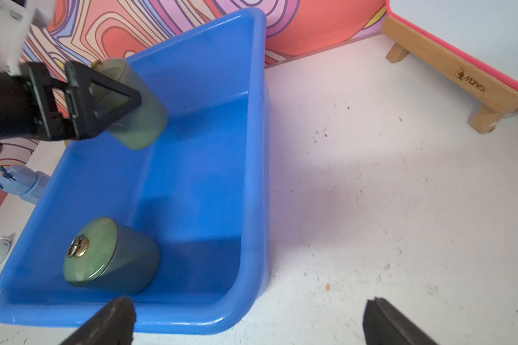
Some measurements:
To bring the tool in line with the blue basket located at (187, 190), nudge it left.
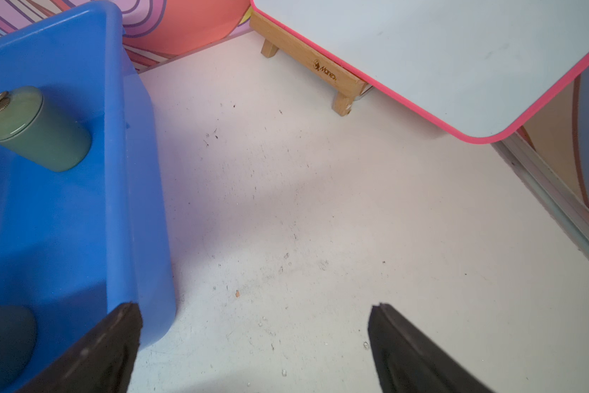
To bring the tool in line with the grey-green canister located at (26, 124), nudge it left.
